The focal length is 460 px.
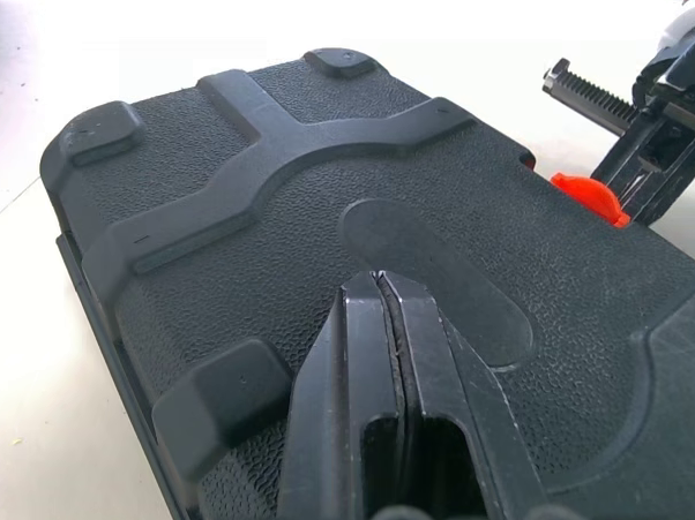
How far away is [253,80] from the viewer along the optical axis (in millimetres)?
180

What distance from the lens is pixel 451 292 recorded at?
0.120 m

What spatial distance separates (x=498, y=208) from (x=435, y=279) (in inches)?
1.48

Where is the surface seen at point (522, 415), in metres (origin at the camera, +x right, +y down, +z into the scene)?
(0.039, 0.035, 0.100)

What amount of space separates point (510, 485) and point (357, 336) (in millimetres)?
28

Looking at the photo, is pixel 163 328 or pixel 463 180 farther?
pixel 463 180

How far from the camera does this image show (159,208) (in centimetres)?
13.2

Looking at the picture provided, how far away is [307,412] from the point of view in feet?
0.197

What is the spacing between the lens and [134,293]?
4.62 inches

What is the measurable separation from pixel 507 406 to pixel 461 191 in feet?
0.309

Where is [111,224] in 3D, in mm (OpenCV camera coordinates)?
(-67, -10, 127)

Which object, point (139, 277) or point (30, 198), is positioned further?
point (30, 198)

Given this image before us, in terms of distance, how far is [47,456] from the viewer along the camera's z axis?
12.8 cm

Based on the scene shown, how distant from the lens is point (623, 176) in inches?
6.94

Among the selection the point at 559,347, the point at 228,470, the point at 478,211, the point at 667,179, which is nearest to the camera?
the point at 228,470

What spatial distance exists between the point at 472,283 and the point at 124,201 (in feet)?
0.345

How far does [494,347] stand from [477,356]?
1.77 inches

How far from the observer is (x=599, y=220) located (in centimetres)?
14.3

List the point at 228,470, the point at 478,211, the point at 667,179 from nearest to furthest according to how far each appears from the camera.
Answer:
the point at 228,470
the point at 478,211
the point at 667,179

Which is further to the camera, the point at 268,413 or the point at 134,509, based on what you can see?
the point at 134,509

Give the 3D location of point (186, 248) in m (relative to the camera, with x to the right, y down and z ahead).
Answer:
(-0.044, -0.003, 0.125)

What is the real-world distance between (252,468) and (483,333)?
0.062 meters

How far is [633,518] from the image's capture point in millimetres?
89
